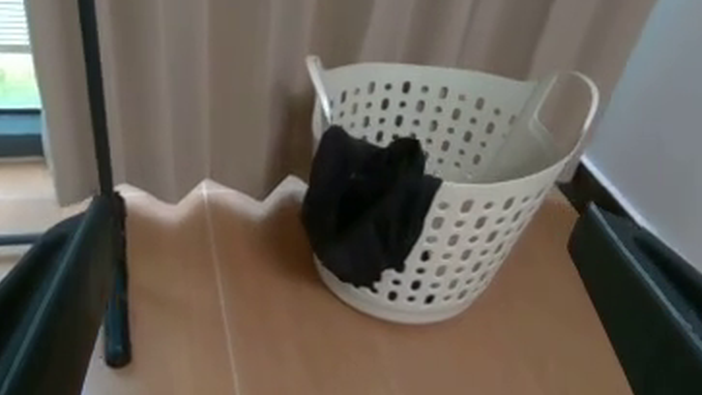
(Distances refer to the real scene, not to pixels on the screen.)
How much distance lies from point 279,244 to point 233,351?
288 millimetres

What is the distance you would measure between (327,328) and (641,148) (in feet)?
2.384

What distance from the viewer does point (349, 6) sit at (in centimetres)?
110.2

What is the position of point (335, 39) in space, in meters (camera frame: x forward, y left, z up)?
(1.143, 0.031, 0.276)

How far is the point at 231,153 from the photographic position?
4.002 feet

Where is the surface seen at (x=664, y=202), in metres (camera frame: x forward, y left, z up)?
(1.240, -0.586, -0.012)

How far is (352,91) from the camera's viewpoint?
44.97 inches

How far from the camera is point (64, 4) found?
0.970 m

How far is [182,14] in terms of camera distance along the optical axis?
104.2cm

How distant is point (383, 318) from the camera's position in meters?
1.075

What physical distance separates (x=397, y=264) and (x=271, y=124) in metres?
0.413

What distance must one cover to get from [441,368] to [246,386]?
0.321 m

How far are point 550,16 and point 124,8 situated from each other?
0.753 metres

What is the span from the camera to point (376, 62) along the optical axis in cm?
115.3

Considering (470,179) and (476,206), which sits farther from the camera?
(470,179)

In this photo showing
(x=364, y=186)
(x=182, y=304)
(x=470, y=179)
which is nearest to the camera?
(x=364, y=186)

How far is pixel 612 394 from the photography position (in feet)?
3.430

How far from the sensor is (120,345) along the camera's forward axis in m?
0.910

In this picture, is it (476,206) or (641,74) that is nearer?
(476,206)

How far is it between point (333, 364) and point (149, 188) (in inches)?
19.77

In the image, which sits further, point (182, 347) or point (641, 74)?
point (641, 74)

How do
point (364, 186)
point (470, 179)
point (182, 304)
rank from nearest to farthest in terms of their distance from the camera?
point (364, 186) → point (182, 304) → point (470, 179)

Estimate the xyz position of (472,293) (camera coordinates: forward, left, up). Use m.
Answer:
(1.077, -0.203, -0.163)
